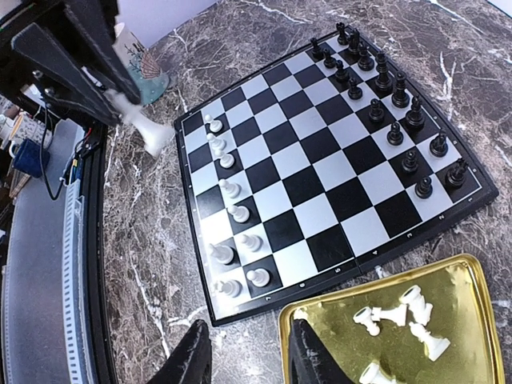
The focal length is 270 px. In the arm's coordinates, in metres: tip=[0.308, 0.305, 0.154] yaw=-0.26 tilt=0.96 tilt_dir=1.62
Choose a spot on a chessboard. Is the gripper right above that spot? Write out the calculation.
Chessboard: pixel (322, 166)
Where the gripper would land: (318, 320)
Gap right in the image ~ 0.020 m
Gap up in the image ~ 0.136 m
Image right, in the arm's axes = (cos(yaw), sin(yaw)) = (cos(-0.26), sin(-0.26)) = (0.966, -0.257)
Image up, in the arm's axes = (-sin(yaw), cos(yaw)) = (0.257, 0.966)
Move = gap right * image right + gap up * image up = 0.020 * (0.966, -0.257) + 0.136 * (0.257, 0.966) = (0.054, 0.126) m
Goal = tip + move = (0.308, 0.305) + (0.054, 0.126) = (0.362, 0.431) m
Distance to move = sqrt(0.054**2 + 0.126**2) = 0.137 m
Lined up (within 0.02 m)? 0.137 >= 0.02, so no
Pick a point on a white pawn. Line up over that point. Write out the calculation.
White pawn: pixel (436, 344)
Where the gripper would land: (318, 320)
Gap right in the image ~ 0.095 m
Gap up in the image ~ -0.031 m
Image right, in the arm's axes = (cos(yaw), sin(yaw)) = (cos(-0.26), sin(-0.26)) = (0.966, -0.257)
Image up, in the arm's axes = (-sin(yaw), cos(yaw)) = (0.257, 0.966)
Move = gap right * image right + gap up * image up = 0.095 * (0.966, -0.257) + (-0.031) * (0.257, 0.966) = (0.084, -0.054) m
Goal = tip + move = (0.308, 0.305) + (0.084, -0.054) = (0.392, 0.251) m
Distance to move = sqrt(0.084**2 + (-0.054)**2) = 0.100 m
Lined up before the move (within 0.02 m)? 0.100 >= 0.02, so no
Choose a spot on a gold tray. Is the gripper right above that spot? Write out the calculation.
Gold tray: pixel (452, 283)
Where the gripper would land: (318, 320)
Gap right in the image ~ 0.117 m
Gap up in the image ~ 0.014 m
Image right, in the arm's axes = (cos(yaw), sin(yaw)) = (cos(-0.26), sin(-0.26)) = (0.966, -0.257)
Image up, in the arm's axes = (-sin(yaw), cos(yaw)) = (0.257, 0.966)
Move = gap right * image right + gap up * image up = 0.117 * (0.966, -0.257) + 0.014 * (0.257, 0.966) = (0.117, -0.017) m
Goal = tip + move = (0.308, 0.305) + (0.117, -0.017) = (0.425, 0.288) m
Distance to move = sqrt(0.117**2 + (-0.017)**2) = 0.118 m
Lined up (within 0.02 m)? 0.118 >= 0.02, so no
